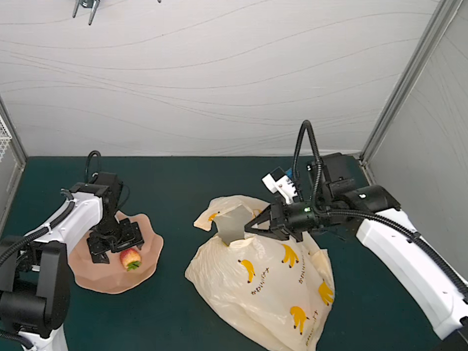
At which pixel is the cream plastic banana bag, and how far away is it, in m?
(279, 294), 0.787 m
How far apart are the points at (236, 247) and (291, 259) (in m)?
0.15
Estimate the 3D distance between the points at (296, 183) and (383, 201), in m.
0.19
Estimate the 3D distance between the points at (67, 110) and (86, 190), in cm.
51.7
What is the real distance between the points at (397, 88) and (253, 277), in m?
0.77
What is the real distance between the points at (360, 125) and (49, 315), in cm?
109.6
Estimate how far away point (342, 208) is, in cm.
57.0
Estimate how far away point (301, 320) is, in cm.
77.0
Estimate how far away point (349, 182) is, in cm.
62.9
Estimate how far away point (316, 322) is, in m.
0.81
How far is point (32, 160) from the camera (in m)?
1.25
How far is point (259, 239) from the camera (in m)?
0.76
